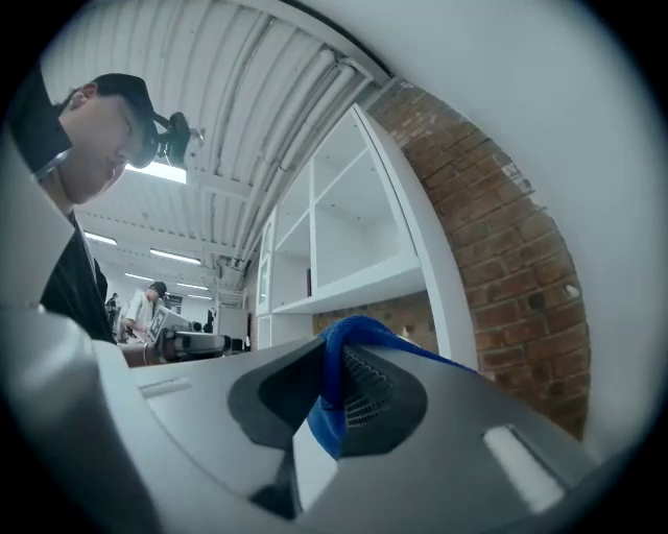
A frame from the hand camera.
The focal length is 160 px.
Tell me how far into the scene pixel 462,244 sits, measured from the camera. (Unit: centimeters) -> Approximately 39 centimeters
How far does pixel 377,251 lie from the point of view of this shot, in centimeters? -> Approximately 58 centimeters
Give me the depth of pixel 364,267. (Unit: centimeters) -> Approximately 57 centimeters
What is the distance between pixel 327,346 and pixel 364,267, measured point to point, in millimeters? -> Approximately 489 millimeters
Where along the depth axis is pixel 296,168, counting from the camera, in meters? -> Approximately 1.33 meters
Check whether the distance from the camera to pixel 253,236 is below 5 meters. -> Yes
